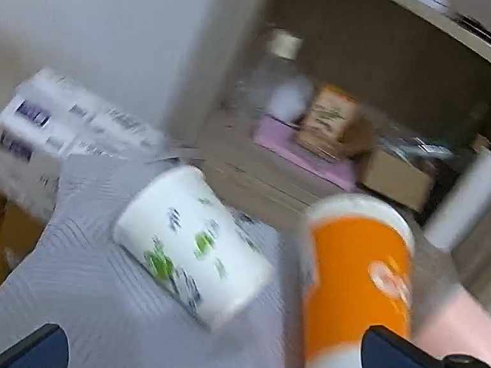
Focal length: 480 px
If the robot exchanged the positions of the orange cup located at (357, 243) and the white paper cup located at (177, 229), would the orange cup located at (357, 243) appear on the right or left of the white paper cup located at (177, 229)?
A) right
B) left
B
If a caption for this image read 'the orange cup located at (357, 243) is on the left, the white paper cup located at (177, 229) is on the right', would the caption contain an error?
A) no
B) yes
B
